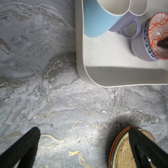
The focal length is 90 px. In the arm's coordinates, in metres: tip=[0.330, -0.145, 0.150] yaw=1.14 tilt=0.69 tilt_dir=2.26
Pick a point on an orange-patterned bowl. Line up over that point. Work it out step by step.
Orange-patterned bowl: at (160, 27)
Going straight down, the gripper lands at: (64, 110)
Error right in the picture: about 0.271 m
Error up in the picture: about 0.217 m
Picture right, in the arm's axes = (cos(yaw), sin(yaw)) = (cos(1.14), sin(1.14)) = (0.418, 0.909)
Picture up, in the arm's axes = (-sin(yaw), cos(yaw)) = (-0.909, 0.418)
Move = error right * picture right + error up * picture up = 0.271 * (0.418, 0.909) + 0.217 * (-0.909, 0.418) = (-0.084, 0.337) m
Goal = tip + move = (0.330, -0.145) + (-0.084, 0.337) = (0.246, 0.192) m
Length of the move = sqrt((-0.084)^2 + 0.337^2) = 0.347 m
Lined up before moving (within 0.02 m)? 0.347 >= 0.02, so no
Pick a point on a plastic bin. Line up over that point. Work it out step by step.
Plastic bin: at (134, 77)
Going straight down, the gripper lands at: (64, 110)
Error right in the picture: about 0.226 m
Error up in the picture: about 0.085 m
Picture right, in the arm's axes = (cos(yaw), sin(yaw)) = (cos(1.14), sin(1.14)) = (0.418, 0.909)
Picture up, in the arm's axes = (-sin(yaw), cos(yaw)) = (-0.909, 0.418)
Move = error right * picture right + error up * picture up = 0.226 * (0.418, 0.909) + 0.085 * (-0.909, 0.418) = (0.017, 0.241) m
Goal = tip + move = (0.330, -0.145) + (0.017, 0.241) = (0.347, 0.096) m
Length of the move = sqrt(0.017^2 + 0.241^2) = 0.242 m
Lined up before moving (within 0.02 m)? 0.242 >= 0.02, so no
